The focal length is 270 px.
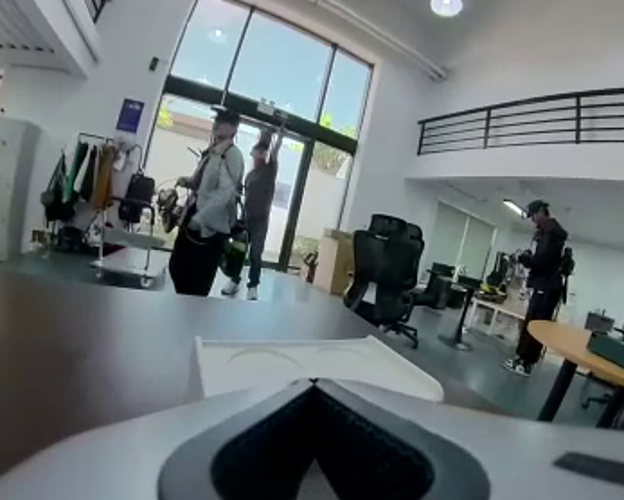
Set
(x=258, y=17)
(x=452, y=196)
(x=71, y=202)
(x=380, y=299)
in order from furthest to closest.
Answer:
(x=452, y=196)
(x=258, y=17)
(x=71, y=202)
(x=380, y=299)

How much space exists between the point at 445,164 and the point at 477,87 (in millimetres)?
1667

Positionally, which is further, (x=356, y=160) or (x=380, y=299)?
(x=356, y=160)

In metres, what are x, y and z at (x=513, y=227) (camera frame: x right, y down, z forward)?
(5.397, -0.593, 6.278)

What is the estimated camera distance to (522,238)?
6.05 metres

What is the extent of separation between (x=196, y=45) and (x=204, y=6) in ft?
2.58

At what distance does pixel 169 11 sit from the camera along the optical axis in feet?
9.92

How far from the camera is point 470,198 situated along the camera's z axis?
622.4 cm

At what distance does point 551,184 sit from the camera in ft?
10.71

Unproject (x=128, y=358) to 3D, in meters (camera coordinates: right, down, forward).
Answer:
(-0.266, 0.158, 0.337)

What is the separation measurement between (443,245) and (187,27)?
23.060ft

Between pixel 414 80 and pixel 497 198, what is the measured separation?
3216 mm

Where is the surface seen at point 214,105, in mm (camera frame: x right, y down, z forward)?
(-1544, -2295, 3873)

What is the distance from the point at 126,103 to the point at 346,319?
165.46 inches

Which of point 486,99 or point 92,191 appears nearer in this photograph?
point 92,191

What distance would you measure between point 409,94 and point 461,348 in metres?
5.07

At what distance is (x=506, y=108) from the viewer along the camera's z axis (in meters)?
3.70

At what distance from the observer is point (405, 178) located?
553.8 cm

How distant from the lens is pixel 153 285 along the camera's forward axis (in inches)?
107.30

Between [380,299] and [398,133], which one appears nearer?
[380,299]

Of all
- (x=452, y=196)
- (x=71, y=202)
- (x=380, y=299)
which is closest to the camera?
(x=380, y=299)

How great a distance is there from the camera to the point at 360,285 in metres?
2.08

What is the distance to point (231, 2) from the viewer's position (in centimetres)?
357.9
